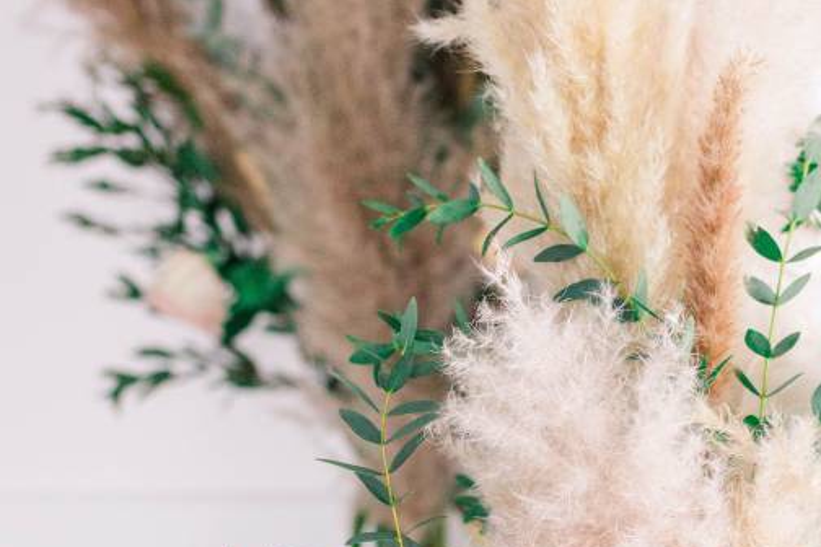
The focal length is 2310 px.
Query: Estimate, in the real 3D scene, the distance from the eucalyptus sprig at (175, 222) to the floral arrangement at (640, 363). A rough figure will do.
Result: 0.8 meters.
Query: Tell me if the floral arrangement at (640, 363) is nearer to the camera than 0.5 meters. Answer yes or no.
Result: No.
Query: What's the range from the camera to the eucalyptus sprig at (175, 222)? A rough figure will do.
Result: 1.8 meters.
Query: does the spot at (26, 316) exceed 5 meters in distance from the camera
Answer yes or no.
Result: No.
